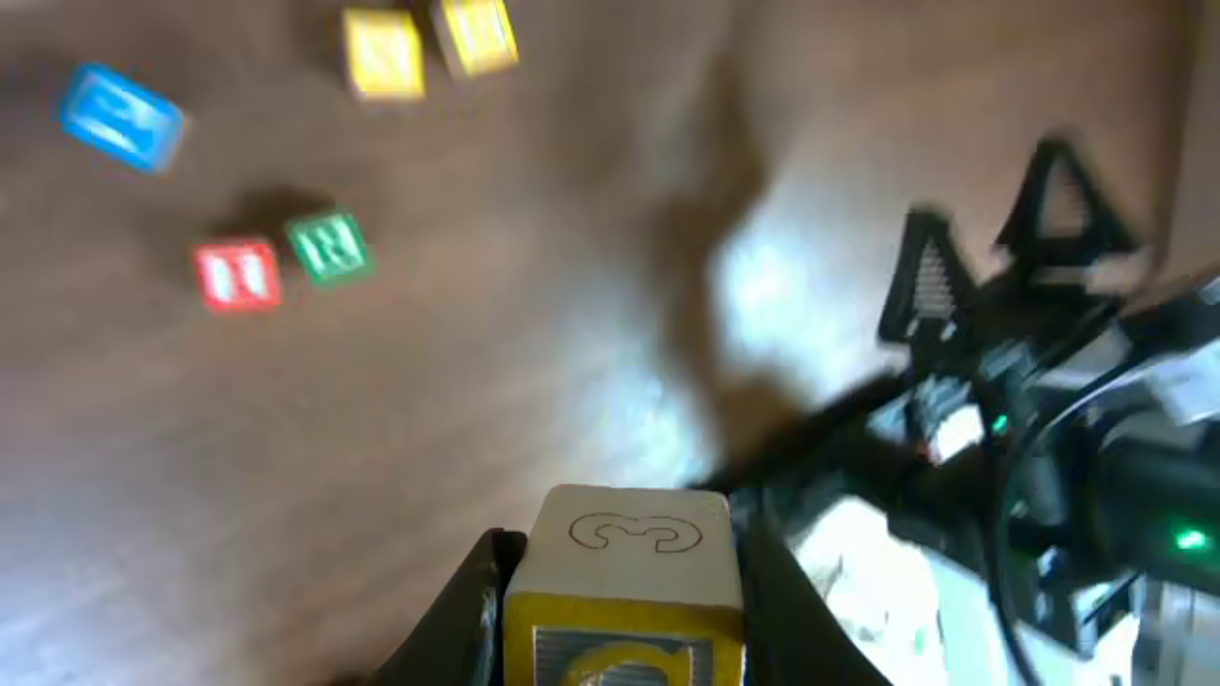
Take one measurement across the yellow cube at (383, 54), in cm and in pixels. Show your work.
Real span ≈ 3.4 cm
Opposite edges: (347, 54), (422, 54)
Span in the image = 422 - 347 = 75 px
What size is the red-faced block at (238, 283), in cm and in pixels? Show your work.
Real span ≈ 3.2 cm
Opposite edges: (234, 243), (242, 311)
Span in the image = √((242 - 234)² + (311 - 243)²) = 68 px
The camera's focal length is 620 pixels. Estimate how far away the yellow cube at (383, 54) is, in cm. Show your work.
Depth = focal length × real span / span in the image = 620 × 3.4 / 75 = 28.1 cm
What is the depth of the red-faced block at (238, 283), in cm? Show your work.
Depth = focal length × real span / span in the image = 620 × 3.2 / 68 = 29.2 cm
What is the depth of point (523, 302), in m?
0.391
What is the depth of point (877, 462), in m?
0.494
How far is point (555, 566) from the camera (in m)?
0.079
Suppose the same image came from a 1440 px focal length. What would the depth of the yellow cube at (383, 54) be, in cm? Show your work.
Depth = focal length × real span / span in the image = 1440 × 3.4 / 75 = 65.3 cm
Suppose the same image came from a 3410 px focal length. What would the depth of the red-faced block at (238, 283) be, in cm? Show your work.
Depth = focal length × real span / span in the image = 3410 × 3.2 / 68 = 160.5 cm
